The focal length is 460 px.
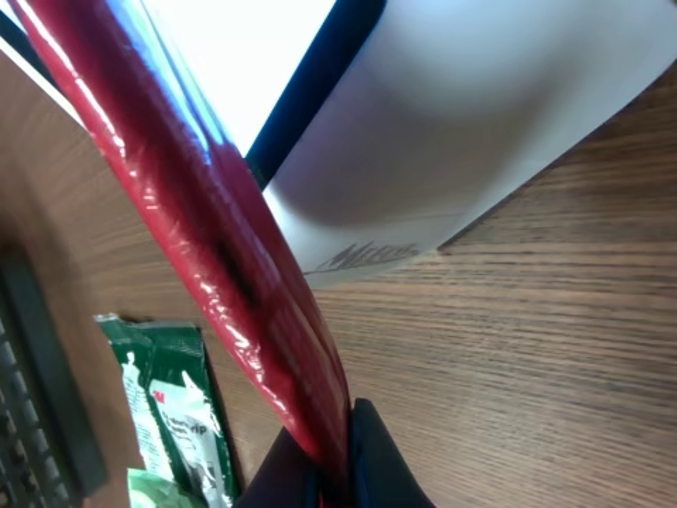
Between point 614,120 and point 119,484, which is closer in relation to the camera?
point 614,120

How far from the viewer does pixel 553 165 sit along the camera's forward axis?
0.357ft

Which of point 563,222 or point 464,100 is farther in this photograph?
point 563,222

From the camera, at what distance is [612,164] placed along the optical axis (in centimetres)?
10.1

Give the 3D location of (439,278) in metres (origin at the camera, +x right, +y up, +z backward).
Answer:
(0.031, -0.008, -0.141)

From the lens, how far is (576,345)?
0.386 feet

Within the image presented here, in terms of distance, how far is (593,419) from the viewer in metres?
0.12

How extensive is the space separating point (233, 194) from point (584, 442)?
119 millimetres

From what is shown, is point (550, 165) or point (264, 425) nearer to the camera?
point (550, 165)

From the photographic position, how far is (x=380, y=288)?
0.16m

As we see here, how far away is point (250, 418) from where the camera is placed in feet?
0.83

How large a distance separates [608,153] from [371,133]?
0.199ft

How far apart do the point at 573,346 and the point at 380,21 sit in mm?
97

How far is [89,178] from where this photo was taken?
0.32m

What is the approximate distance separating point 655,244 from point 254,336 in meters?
0.09

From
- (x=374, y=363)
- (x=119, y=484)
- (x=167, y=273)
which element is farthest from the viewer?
(x=119, y=484)

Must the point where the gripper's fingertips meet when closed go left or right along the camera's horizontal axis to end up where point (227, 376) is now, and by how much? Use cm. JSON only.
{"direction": "left", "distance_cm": 6.1}

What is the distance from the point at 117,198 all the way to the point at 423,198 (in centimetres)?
25.4

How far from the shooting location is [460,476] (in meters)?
0.16

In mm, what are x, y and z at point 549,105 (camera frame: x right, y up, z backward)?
(38, 27, -81)

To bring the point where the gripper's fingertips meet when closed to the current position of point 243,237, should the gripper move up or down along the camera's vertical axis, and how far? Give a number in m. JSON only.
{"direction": "up", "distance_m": 0.037}

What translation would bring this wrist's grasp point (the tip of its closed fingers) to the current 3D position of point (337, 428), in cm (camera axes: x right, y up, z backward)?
(0.1, 0.8, 2.5)

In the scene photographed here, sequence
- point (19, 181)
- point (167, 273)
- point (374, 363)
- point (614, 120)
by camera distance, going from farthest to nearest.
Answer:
point (19, 181) → point (167, 273) → point (374, 363) → point (614, 120)

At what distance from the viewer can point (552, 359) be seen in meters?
0.12

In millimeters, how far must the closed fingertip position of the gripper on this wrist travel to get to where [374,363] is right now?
79

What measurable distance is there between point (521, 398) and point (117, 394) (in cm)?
39.7

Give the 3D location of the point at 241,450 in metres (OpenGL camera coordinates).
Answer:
(-0.058, -0.118, -0.274)
